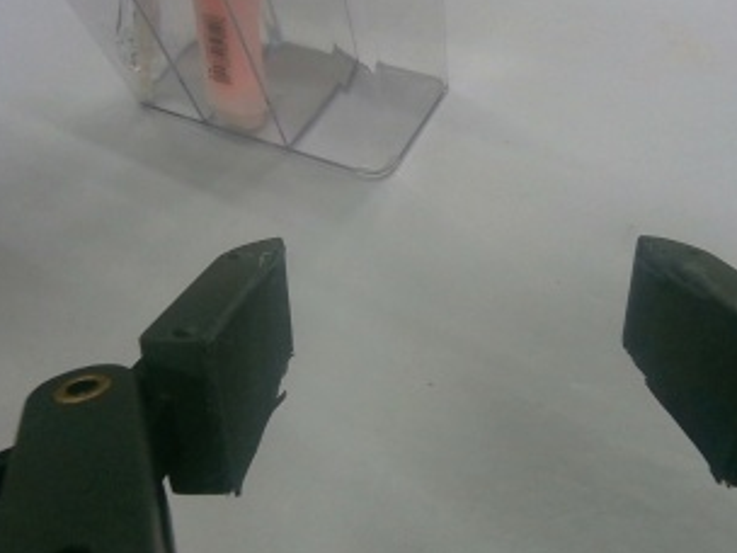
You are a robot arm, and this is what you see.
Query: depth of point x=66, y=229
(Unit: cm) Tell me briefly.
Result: 20.6 centimeters from the camera.
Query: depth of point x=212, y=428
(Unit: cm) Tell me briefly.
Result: 7.2 centimeters from the camera.
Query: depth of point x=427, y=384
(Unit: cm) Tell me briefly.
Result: 14.9 centimeters from the camera.
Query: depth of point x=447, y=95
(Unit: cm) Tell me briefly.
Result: 21.1 centimeters from the camera.
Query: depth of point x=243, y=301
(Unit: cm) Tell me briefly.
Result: 8.1 centimeters from the camera.
